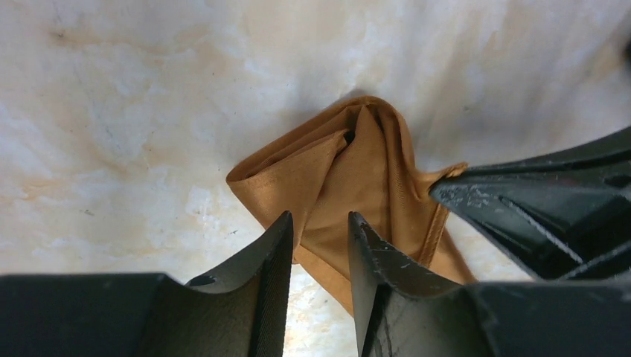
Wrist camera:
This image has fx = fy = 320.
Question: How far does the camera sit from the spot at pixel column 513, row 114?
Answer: 0.217 m

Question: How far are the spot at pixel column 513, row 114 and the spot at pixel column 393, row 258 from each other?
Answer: 0.181 m

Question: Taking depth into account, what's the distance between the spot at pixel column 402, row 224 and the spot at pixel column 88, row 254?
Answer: 0.178 m

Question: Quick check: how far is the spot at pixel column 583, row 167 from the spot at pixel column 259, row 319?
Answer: 0.170 m

